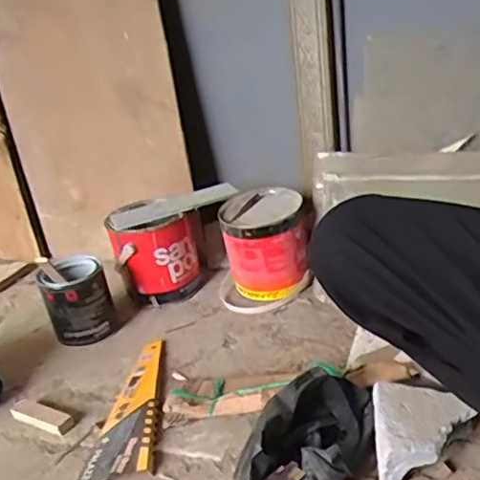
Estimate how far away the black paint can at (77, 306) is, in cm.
103.9
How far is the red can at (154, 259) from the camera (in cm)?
114.0
